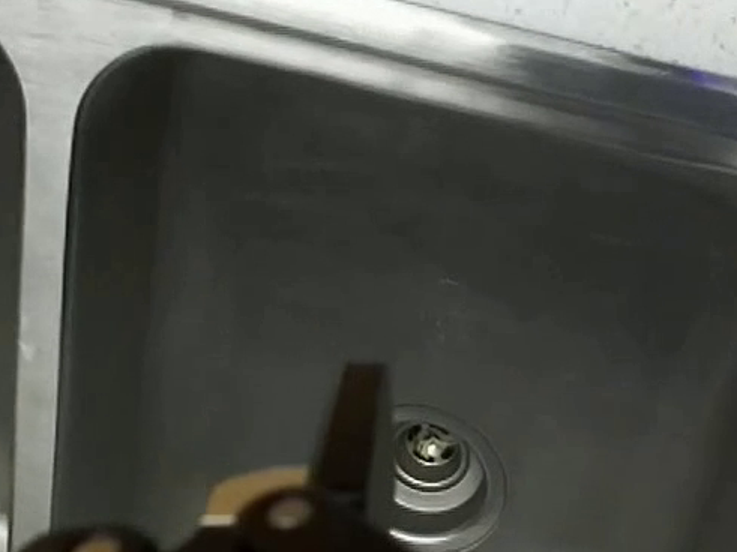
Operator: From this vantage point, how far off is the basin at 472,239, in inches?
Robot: 23.9 in
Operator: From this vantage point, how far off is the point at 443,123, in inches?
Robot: 23.0 in
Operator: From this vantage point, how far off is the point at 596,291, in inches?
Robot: 23.8 in
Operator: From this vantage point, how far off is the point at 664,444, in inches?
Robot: 24.8 in
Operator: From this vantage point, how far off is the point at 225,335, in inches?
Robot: 26.1 in
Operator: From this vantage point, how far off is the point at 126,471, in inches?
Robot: 26.7 in
